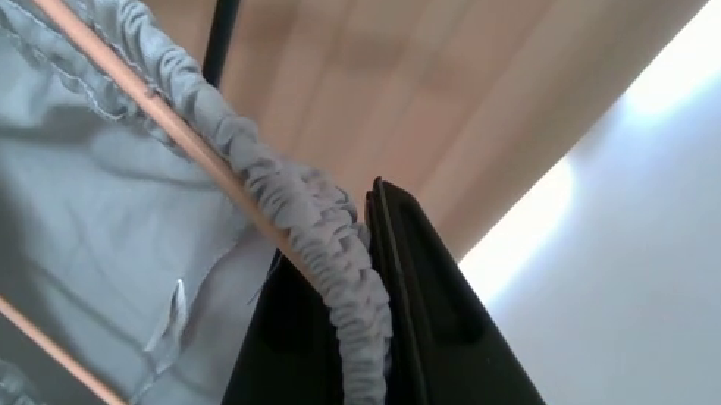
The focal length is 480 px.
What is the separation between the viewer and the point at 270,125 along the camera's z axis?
823 millimetres

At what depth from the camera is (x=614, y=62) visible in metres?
0.826

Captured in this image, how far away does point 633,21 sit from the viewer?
0.799m

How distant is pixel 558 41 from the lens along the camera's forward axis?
811mm

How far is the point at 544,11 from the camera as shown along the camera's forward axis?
2.520 feet

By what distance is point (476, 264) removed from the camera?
1.079m

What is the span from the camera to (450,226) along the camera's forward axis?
1149 millimetres
